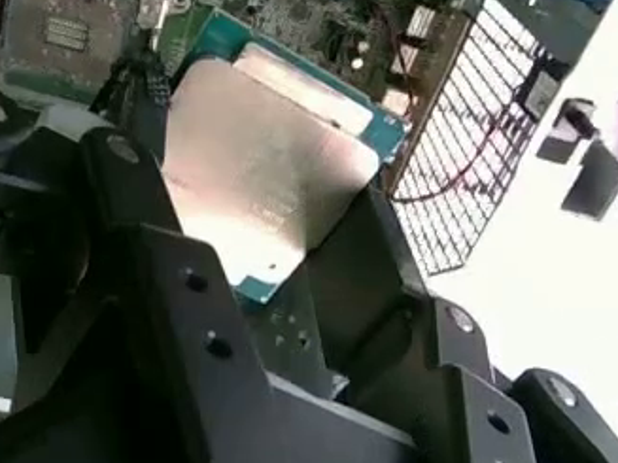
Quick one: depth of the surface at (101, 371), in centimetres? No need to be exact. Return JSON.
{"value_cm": 8}

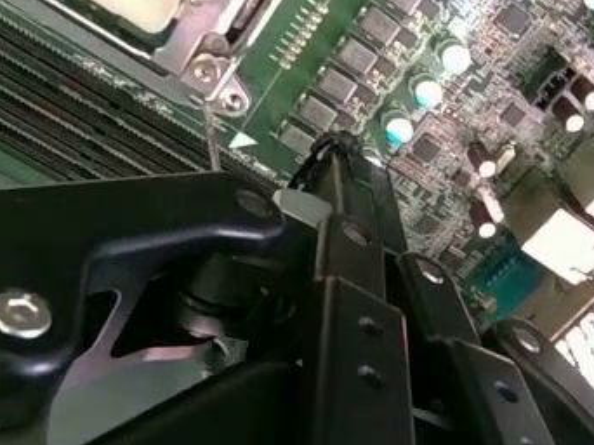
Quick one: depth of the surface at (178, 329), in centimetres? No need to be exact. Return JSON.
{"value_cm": 11}

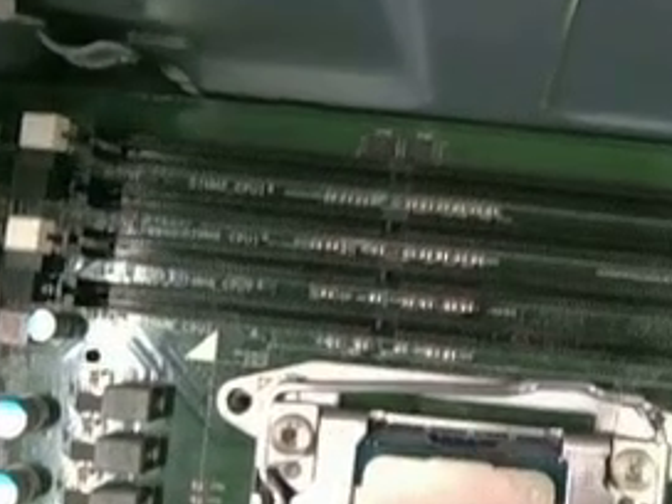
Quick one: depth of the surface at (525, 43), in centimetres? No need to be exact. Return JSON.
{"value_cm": 16}

